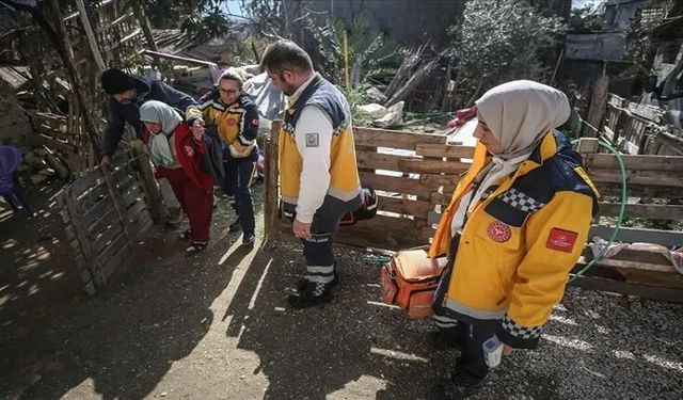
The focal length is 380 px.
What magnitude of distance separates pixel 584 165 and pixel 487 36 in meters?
8.68

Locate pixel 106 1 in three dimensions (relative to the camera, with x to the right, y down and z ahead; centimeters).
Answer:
(-324, -273, 522)

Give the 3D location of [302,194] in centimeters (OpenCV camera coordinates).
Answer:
(-26, -4, 255)

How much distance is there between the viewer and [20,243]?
4539mm

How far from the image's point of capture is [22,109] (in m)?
6.12

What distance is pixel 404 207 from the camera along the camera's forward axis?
3.77 meters

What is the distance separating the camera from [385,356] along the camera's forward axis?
2.85 m

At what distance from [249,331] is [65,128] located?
4994mm

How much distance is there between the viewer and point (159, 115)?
3.47 m

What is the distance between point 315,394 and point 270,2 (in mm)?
13134

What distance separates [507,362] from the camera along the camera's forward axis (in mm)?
2771

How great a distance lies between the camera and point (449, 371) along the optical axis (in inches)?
108

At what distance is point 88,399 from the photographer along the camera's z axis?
2.58 meters

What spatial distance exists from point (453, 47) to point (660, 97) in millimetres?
6293

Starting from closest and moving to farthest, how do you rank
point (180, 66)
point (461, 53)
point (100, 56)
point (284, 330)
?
1. point (284, 330)
2. point (100, 56)
3. point (180, 66)
4. point (461, 53)

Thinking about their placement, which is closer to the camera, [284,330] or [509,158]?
[509,158]

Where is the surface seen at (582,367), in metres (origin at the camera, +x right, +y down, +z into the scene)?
(1.73, 1.21, 2.73)

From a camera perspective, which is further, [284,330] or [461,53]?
[461,53]

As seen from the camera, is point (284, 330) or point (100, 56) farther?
point (100, 56)

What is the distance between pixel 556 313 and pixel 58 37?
5.52 metres

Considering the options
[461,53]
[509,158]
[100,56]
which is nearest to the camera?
[509,158]

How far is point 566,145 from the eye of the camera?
1873mm

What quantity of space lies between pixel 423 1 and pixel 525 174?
15063 mm
